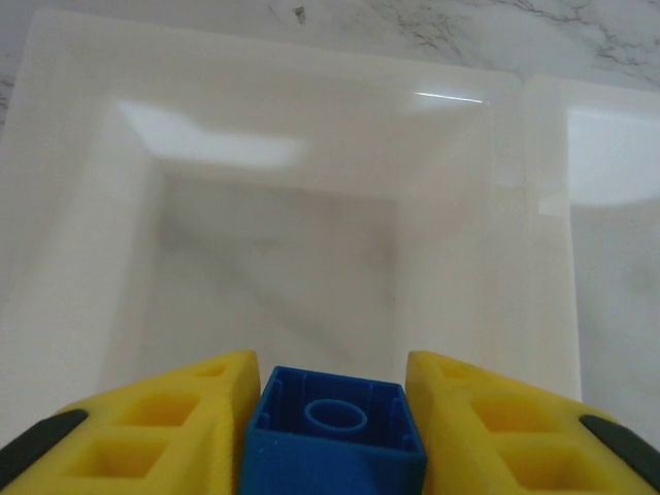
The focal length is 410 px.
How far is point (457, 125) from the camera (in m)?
0.109
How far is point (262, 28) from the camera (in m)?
0.187
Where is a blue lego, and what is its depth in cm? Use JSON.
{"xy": [307, 451], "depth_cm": 6.7}
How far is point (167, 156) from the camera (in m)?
0.142
